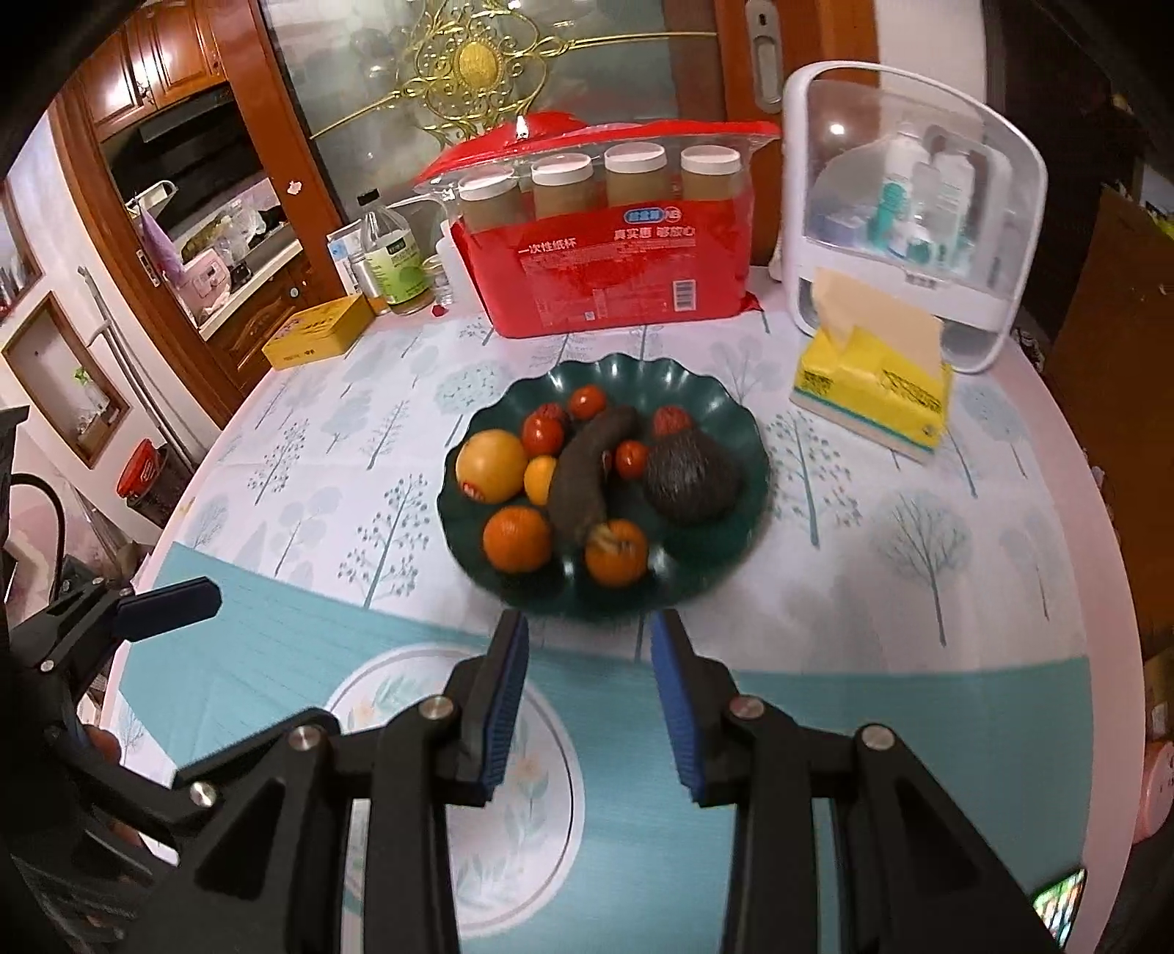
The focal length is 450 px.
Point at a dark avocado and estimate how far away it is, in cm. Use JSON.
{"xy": [690, 478], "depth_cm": 26.1}
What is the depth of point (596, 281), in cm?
39.6
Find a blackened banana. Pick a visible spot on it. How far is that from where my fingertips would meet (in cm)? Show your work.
Where the fingertips would meet: pixel (592, 628), depth ≈ 12.9 cm
Blackened banana: pixel (588, 478), depth ≈ 27.9 cm
Ahead = object depth − fingertip depth = 27.9 − 12.9 = 15.0 cm
Right of the fingertips ≈ -0.2 cm
Down from the fingertips ≈ -5.3 cm
Distance = √(ahead² + right² + down²) = √(15.0² + (-0.2)² + (-5.3)²) = 15.9 cm
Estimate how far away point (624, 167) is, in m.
0.301
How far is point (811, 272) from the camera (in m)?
0.327
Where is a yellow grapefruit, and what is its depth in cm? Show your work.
Pixel: (490, 464)
Opposite edges: (491, 429), (491, 503)
Size in the image = 503 − 429 = 74 px
Real size ≈ 5.3 cm
Distance from the camera = focal length × real size / size in the image = 450 × 5.3 / 74 = 32.2 cm
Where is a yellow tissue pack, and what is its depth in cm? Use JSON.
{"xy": [874, 382], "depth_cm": 28.4}
